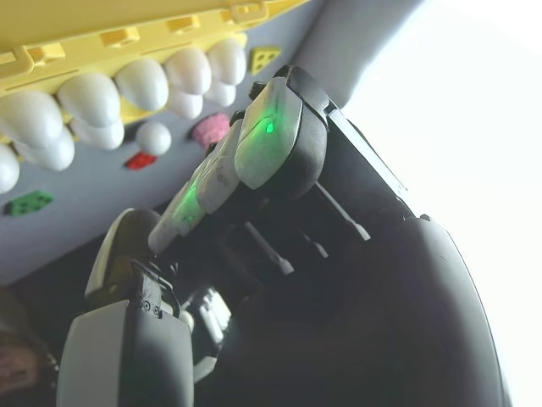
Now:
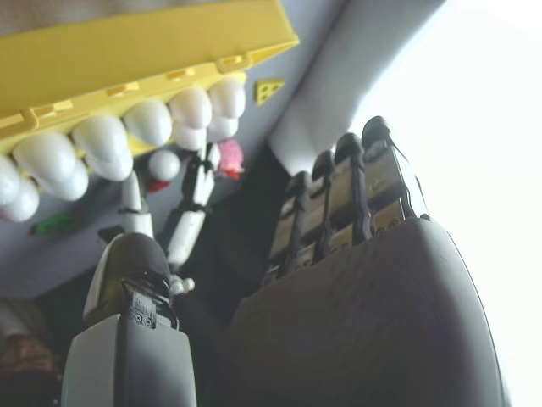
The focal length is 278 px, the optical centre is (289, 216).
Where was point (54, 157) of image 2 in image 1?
[39, 119]
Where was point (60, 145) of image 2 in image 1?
[45, 105]
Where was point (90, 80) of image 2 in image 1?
[91, 19]
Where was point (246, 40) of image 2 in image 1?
out of view
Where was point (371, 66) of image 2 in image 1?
[374, 35]
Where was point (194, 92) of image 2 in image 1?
[192, 53]
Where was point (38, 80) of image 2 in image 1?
[30, 13]
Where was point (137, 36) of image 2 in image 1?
out of view
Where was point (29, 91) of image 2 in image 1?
[20, 25]
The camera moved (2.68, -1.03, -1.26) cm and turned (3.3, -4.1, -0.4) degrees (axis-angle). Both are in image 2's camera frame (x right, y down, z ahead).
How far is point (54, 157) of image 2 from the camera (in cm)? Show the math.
Match in image 1: (39, 119)
Lens distortion: small
With the camera's turn undone = (39, 119) rotated by (-3.3, 4.1, 0.4) degrees = (77, 140)
Parallax in x = 77 - 54 = 23 px
Pixels from centre = 77 - 289 = -212 px
Depth = (focal length × move right - pixels from centre × move ahead) / parallax = (278 × 2.68 - (-212) × (-1.26)) / 23 = (745.04 - 267.12) / 23 = 477.92 / 23 = 20.8 cm
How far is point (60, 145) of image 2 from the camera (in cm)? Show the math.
Match in image 1: (45, 105)
Lens distortion: small
With the camera's turn undone = (45, 105) rotated by (-3.3, 4.1, 0.4) degrees = (83, 127)
Parallax in x = 83 - 60 = 23 px
Pixels from centre = 83 - 289 = -206 px
Depth = (focal length × move right - pixels from centre × move ahead) / parallax = (278 × 2.68 - (-206) × (-1.26)) / 23 = (745.04 - 259.56) / 23 = 485.48 / 23 = 21.1 cm
